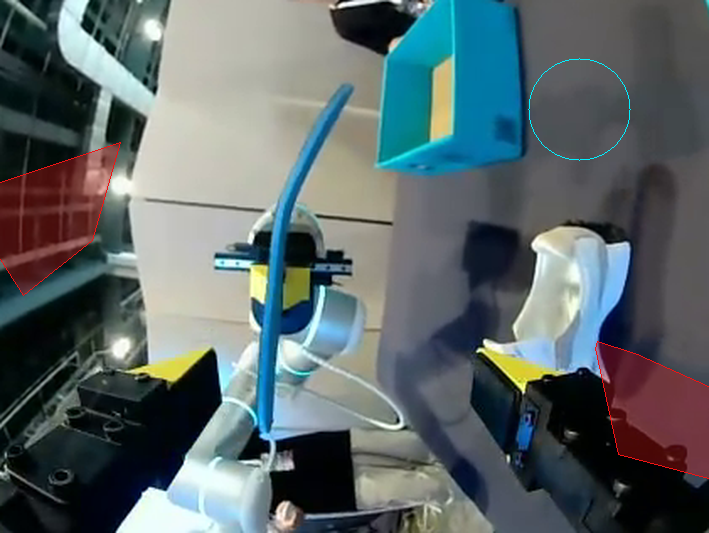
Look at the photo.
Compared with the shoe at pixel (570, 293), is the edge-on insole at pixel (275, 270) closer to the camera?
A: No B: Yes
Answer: B
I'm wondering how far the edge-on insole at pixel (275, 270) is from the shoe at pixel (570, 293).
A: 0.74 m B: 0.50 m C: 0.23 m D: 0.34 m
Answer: D
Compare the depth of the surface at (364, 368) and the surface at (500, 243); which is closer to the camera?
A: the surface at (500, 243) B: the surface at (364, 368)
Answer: A
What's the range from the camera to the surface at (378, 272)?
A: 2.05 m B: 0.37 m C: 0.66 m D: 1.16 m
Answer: A
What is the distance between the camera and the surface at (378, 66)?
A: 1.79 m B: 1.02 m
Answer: A
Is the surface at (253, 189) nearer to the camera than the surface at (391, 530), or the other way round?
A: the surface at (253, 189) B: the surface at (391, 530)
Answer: A
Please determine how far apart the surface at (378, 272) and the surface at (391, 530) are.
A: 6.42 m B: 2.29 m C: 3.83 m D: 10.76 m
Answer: B
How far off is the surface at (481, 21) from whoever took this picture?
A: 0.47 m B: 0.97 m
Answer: A
